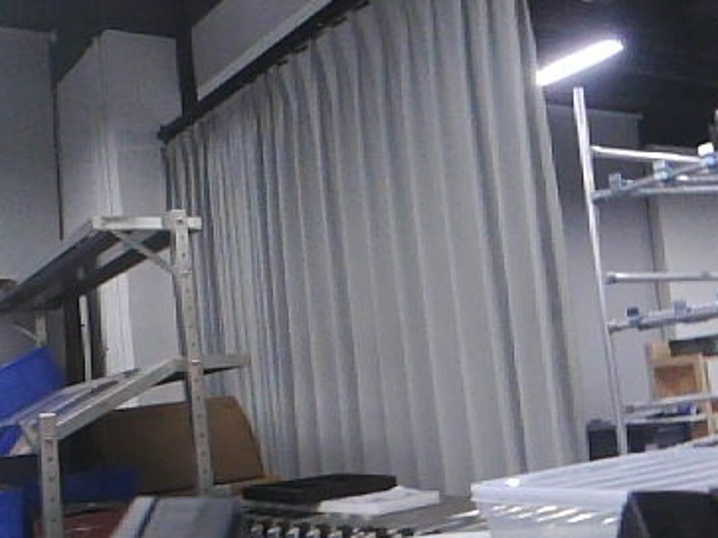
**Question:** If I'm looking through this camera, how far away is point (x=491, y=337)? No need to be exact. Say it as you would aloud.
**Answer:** three hundred seven centimetres

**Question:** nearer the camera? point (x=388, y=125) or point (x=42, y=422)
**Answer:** point (x=42, y=422)

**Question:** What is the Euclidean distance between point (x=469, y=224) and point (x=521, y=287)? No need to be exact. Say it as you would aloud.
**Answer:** twenty-nine centimetres

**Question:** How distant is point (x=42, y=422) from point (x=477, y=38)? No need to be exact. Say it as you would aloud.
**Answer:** one hundred sixty-eight centimetres

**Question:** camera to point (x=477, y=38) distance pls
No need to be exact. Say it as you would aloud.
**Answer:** three hundred six centimetres

